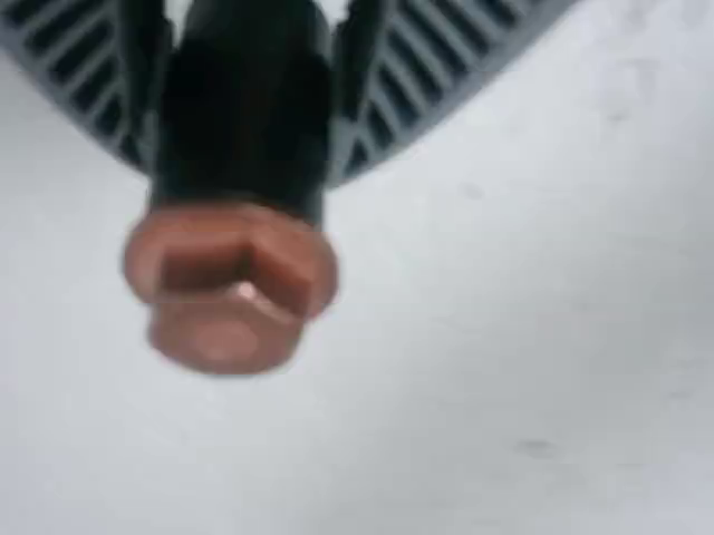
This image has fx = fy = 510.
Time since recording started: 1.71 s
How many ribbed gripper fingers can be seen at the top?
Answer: Two
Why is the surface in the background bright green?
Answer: It isn't green; it's whitish grey.
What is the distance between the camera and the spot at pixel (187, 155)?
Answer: About 3.9 inches.
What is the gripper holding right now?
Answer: A black cylindrical object with a copper-coloured hex end
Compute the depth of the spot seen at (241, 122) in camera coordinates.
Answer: About 4.1 inches.
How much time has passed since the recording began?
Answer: 1.71 seconds have passed since the recording started.
